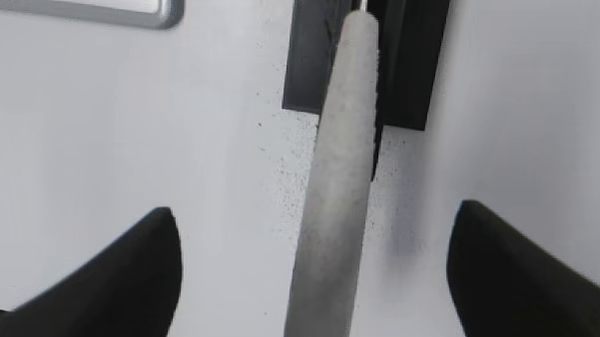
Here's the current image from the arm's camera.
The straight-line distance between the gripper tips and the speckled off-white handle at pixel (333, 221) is 0.4 in.
